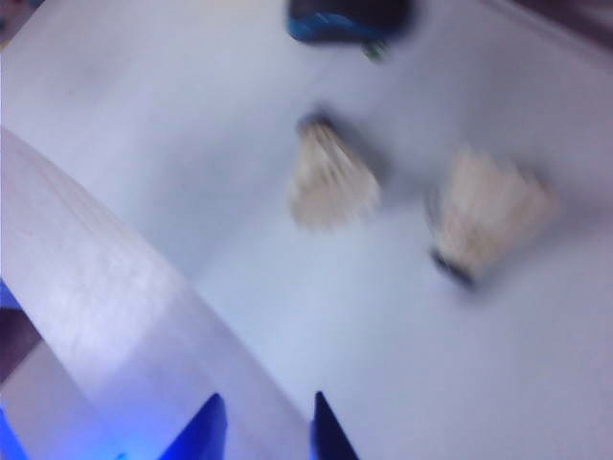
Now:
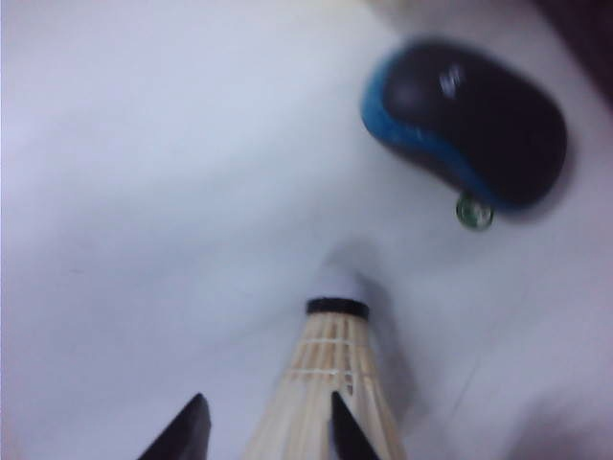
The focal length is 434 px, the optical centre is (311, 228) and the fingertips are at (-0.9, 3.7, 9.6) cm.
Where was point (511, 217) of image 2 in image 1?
[401, 44]
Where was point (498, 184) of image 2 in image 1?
[372, 22]
